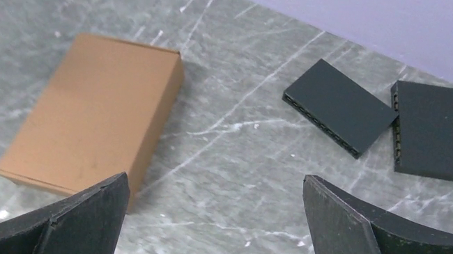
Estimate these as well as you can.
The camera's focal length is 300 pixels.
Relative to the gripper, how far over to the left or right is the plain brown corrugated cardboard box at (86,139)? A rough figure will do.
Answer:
Looks like 8 inches left.
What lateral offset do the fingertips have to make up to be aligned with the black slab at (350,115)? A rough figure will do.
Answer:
8 inches right.
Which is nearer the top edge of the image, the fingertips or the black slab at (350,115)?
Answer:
The black slab at (350,115) is closer to the top edge than the fingertips.
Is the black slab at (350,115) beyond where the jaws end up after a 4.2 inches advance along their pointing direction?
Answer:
yep
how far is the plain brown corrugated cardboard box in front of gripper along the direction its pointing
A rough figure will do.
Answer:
8 inches along the approach axis.
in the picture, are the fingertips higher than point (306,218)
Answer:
Yep.
